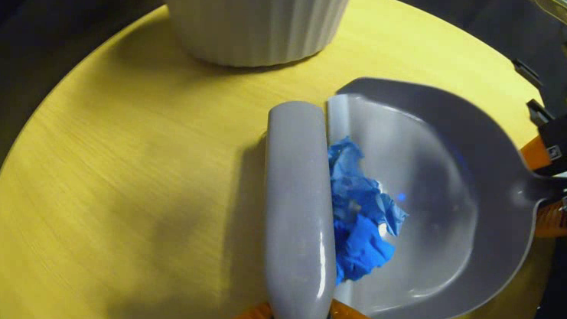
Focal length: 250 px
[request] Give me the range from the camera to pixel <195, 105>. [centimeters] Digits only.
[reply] 21.6
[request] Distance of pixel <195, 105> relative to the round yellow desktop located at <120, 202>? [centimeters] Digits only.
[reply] 12.0
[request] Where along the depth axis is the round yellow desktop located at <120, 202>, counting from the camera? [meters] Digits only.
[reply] 0.178
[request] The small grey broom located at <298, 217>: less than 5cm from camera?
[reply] No.
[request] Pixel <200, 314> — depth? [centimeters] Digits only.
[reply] 14.3
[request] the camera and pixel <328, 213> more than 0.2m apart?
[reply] No.
